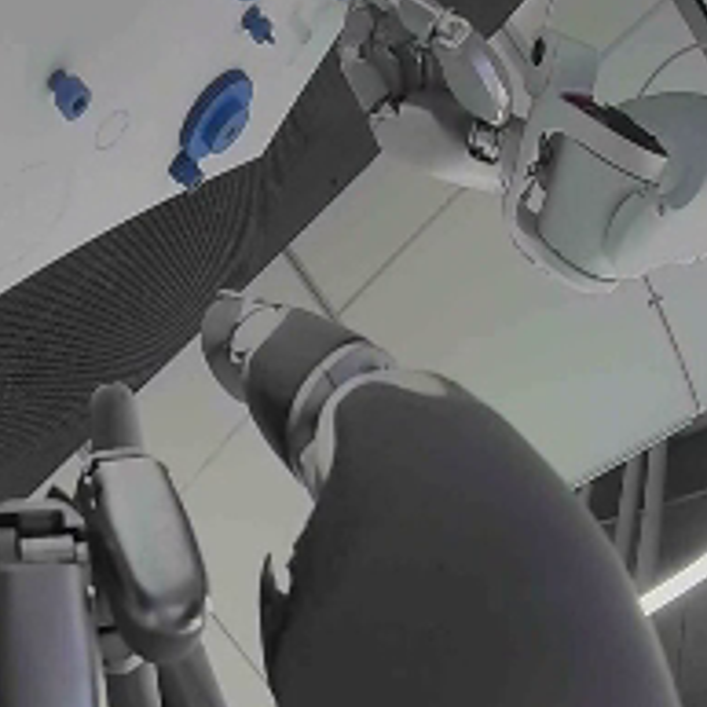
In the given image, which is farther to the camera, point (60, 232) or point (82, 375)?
point (82, 375)

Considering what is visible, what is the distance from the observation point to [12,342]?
0.955 feet

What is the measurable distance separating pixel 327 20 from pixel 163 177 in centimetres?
15.5

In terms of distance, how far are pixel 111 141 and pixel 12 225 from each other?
0.06 m

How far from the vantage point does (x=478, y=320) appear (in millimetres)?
1428

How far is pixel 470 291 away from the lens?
141.4cm

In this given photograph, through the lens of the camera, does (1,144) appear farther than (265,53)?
No

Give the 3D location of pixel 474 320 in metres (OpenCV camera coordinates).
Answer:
(0.347, -0.081, 1.432)

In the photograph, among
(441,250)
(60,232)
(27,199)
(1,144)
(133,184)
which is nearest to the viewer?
(1,144)

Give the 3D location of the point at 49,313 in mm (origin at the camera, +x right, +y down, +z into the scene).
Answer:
(-218, -32, 317)

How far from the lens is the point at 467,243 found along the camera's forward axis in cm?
138.1

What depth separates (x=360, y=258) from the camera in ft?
5.01

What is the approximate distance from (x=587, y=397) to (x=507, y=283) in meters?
0.34

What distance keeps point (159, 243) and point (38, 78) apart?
11.36 inches

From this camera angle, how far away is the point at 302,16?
1.015 ft

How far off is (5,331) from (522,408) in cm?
137.7

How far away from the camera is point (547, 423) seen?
1415 millimetres

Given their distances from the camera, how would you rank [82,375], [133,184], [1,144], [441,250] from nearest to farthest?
1. [1,144]
2. [133,184]
3. [82,375]
4. [441,250]

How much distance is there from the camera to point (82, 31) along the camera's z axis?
0.493 ft

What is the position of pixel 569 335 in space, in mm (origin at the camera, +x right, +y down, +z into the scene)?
(589, -56, 1316)

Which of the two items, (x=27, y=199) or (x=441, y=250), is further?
(x=441, y=250)

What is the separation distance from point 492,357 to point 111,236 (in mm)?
1252

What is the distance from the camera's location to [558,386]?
136.8 cm
